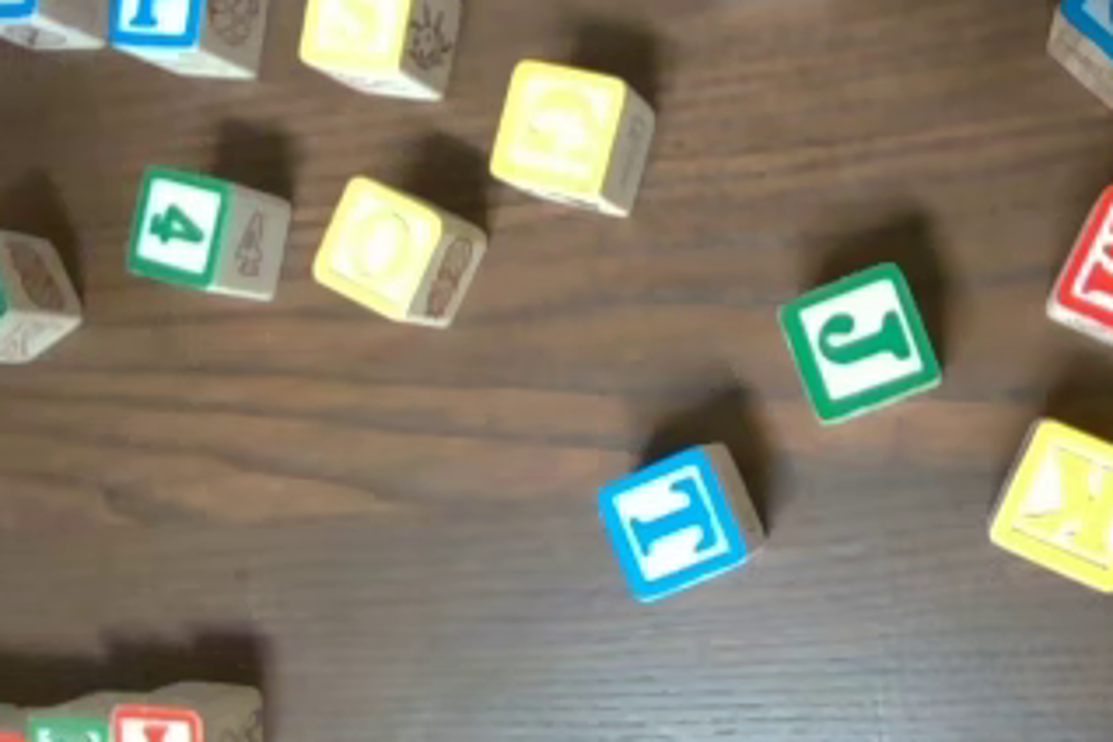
- Suppose a pointer is wrongly resting on the yellow-faced block seen at <1086, 488> instead of the green-framed cube seen at <859, 344>. To fix it, should it slide right or left in the picture?
- left
- Taking x to grow rightward, would the offset dx = x_object - x_centre for the green-framed cube seen at <859, 344> be positive or negative?
- positive
- If the yellowish block seen at <572, 148> were pulled directly toward the yellow-faced block seen at <1086, 488>, would it move to the right or left in the image?
- right
